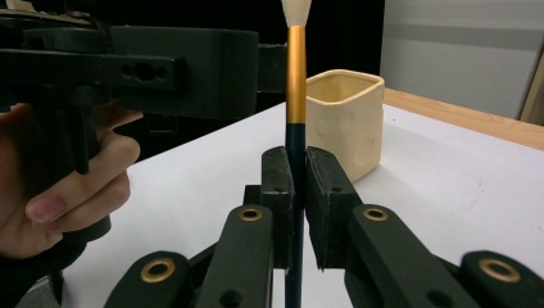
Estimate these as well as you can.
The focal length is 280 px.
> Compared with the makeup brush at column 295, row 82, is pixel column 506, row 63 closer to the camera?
No
